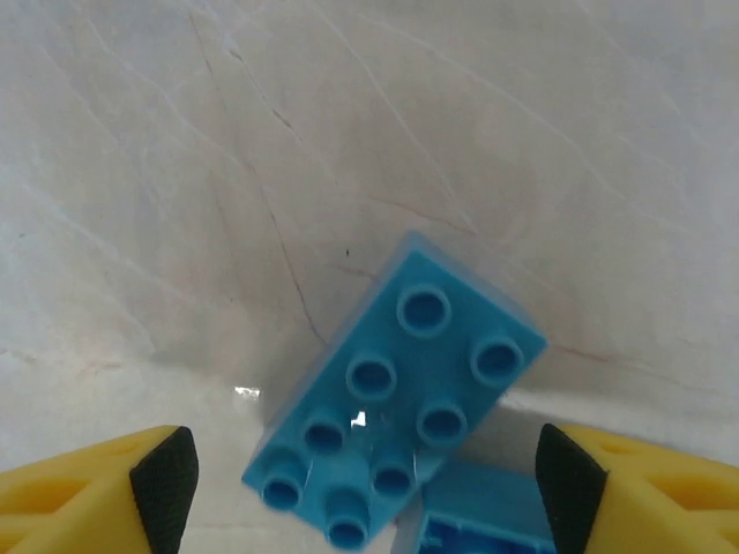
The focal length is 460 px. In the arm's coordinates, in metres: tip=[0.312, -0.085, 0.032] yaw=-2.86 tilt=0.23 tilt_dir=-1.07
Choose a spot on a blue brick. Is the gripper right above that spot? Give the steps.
Blue brick: at (398, 398)
Going straight down, the gripper lands at: (366, 449)
Gap right in the image ≈ 0.007 m
Gap up in the image ≈ 0.013 m
Image right, in the arm's axes = (cos(yaw), sin(yaw)) = (cos(-2.86), sin(-2.86)) = (-0.961, -0.278)
Image up, in the arm's axes = (-sin(yaw), cos(yaw)) = (0.278, -0.961)
Move = gap right × image right + gap up × image up = 0.007 × (-0.961, -0.278) + 0.013 × (0.278, -0.961) = (-0.003, -0.014) m
Target = tip + move = (0.312, -0.085) + (-0.003, -0.014) = (0.309, -0.099) m
Distance to move = √((-0.003)² + (-0.014)²) = 0.014 m
Lined up (within 0.02 m)? 0.014 < 0.02, so yes
